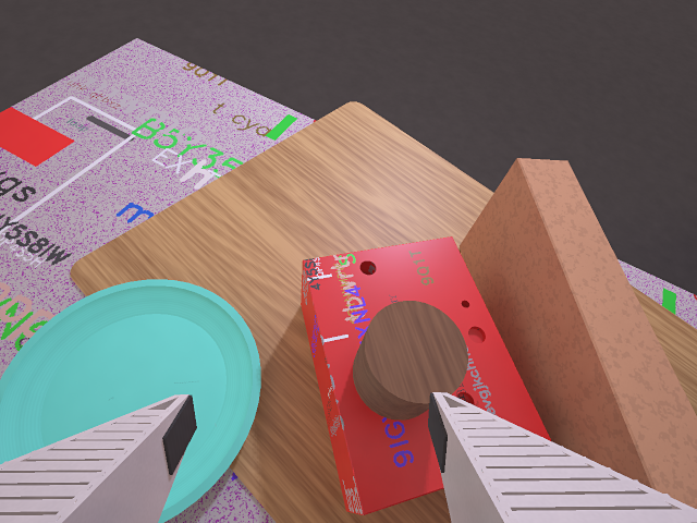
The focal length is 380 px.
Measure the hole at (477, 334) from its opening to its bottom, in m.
0.003
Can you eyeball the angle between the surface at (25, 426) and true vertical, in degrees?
66
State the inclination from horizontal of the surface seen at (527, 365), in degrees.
90
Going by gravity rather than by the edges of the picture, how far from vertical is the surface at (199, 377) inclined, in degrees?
90
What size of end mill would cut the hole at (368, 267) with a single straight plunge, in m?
0.010
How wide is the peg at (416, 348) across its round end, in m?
0.044
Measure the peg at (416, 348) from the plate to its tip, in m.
0.038
